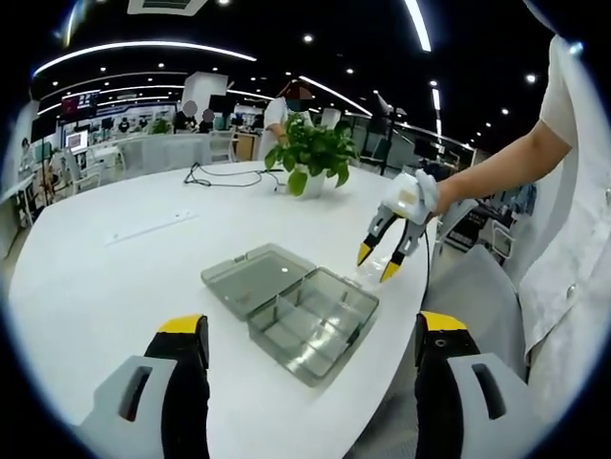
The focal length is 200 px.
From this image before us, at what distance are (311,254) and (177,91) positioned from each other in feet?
21.235

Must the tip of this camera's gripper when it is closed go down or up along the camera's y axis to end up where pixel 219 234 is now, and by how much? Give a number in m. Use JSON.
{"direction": "up", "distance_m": 0.044}

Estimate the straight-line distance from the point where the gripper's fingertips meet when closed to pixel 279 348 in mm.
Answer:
110

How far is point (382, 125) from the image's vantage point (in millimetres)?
1962

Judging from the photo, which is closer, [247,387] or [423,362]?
[423,362]

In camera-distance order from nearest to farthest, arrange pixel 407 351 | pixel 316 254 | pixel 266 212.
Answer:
pixel 407 351
pixel 316 254
pixel 266 212

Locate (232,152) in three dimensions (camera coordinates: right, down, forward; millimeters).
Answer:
(-1286, -1258, 3007)

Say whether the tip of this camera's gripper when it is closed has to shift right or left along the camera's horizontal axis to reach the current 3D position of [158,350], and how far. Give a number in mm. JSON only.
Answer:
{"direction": "left", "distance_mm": 68}

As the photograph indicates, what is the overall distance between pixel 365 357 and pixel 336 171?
0.603 m

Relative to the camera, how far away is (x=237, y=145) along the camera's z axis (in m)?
4.194

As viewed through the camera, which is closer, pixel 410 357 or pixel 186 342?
pixel 186 342

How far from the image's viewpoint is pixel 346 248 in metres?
0.488

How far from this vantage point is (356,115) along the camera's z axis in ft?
16.215

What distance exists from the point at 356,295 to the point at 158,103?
653.1 centimetres

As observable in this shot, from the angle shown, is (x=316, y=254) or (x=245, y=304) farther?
(x=316, y=254)

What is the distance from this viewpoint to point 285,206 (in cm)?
66.3

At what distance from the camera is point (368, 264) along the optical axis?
0.442m

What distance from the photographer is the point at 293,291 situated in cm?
28.8

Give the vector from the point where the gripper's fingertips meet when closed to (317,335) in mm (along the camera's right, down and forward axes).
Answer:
(7, 92, 141)

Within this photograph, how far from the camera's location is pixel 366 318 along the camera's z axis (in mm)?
241

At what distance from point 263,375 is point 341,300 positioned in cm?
17.6

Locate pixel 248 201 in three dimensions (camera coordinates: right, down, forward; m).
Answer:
(-0.203, -0.089, 0.642)

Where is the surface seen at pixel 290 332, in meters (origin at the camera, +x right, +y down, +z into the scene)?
(-0.027, 0.145, 0.253)

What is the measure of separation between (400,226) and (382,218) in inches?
16.20

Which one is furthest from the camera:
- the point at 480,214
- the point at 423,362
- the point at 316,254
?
the point at 480,214

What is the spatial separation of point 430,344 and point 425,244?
0.621m

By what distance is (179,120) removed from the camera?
2784mm
